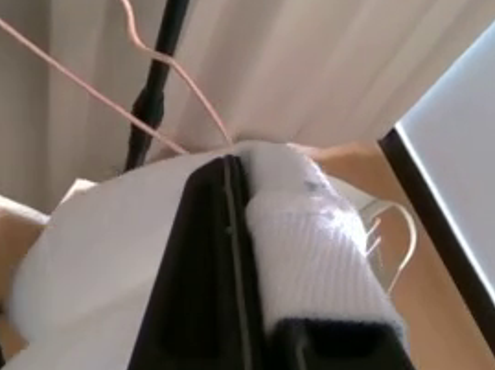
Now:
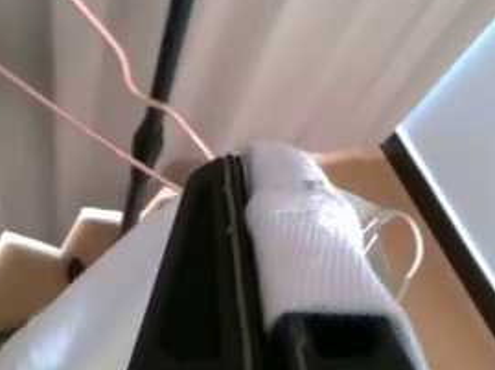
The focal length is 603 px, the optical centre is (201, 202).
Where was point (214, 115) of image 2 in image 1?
[216, 95]
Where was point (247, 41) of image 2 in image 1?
[251, 23]
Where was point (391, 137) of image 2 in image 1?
[389, 133]
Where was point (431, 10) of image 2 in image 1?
[436, 2]
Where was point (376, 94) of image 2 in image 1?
[376, 86]
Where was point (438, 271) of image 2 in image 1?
[430, 267]
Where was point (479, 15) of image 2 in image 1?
[483, 10]
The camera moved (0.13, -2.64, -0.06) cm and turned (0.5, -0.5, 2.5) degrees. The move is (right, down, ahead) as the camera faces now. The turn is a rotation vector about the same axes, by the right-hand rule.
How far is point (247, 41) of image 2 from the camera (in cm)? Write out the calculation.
In image 1: (251, 23)
Lens distortion: small
Corrected for the turn = (251, 23) rotated by (-0.5, 0.5, -2.5) degrees = (248, 26)
Disparity in y = 26 - 41 = -15 px
Pixels from centre = 26 - 202 = -176 px
Depth = (focal length * move down - pixels from centre * move ahead) / disparity = (603 * (-2.64) - (-176) * (-0.06)) / (-15) = (-1591.92 - 10.56) / (-15) = -1602.48 / (-15) = 106.8 cm
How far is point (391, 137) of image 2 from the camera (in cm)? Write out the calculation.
In image 1: (389, 133)
Lens distortion: small
Corrected for the turn = (389, 133) rotated by (-0.5, 0.5, -2.5) degrees = (392, 130)
Disparity in y = 130 - 137 = -7 px, too small to triangulate
Depth ~ 176.0 cm
